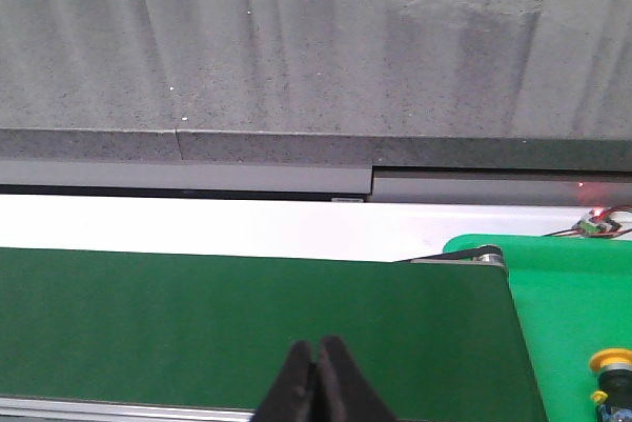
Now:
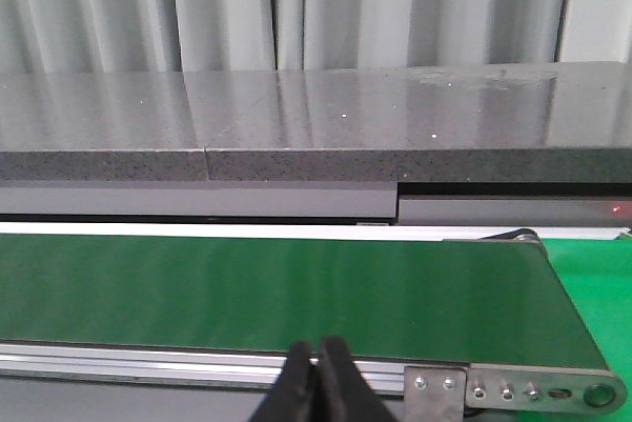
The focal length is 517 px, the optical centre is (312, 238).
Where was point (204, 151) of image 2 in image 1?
[175, 132]
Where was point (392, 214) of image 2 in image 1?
[367, 190]
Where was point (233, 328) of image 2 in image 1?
[219, 380]
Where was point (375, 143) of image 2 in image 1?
[351, 124]
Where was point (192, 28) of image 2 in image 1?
out of view
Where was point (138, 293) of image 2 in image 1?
[125, 331]
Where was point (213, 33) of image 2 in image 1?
out of view
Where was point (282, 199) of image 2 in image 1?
[257, 176]
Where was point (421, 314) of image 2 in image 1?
[389, 359]
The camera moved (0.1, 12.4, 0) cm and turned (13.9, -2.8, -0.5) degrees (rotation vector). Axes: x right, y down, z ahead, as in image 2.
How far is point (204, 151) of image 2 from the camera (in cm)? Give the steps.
Match in image 1: (175, 132)
Lens distortion: small
Without the rotation = (175, 132) rotated by (-13.9, 2.8, 0.5) degrees = (205, 258)
Shift in y = 258 - 151 = 107 px
Pixels from centre = 258 - 238 = 20 px
Depth = (focal length · move down - pixels from centre · move ahead) / shift = (517 · 12.4 - 20 · 0) / 107 = (6410.8 - 0) / 107 = 6410.8 / 107 = 59.9 cm
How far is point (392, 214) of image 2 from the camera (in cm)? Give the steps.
Match in image 1: (367, 190)
Lens distortion: small
Without the rotation = (367, 190) rotated by (-13.9, 2.8, 0.5) degrees = (393, 317)
Shift in y = 317 - 214 = 103 px
Pixels from centre = 317 - 238 = 79 px
Depth = (focal length · move down - pixels from centre · move ahead) / shift = (517 · 12.4 - 79 · 0) / 103 = (6410.8 - 0) / 103 = 6410.8 / 103 = 62.2 cm
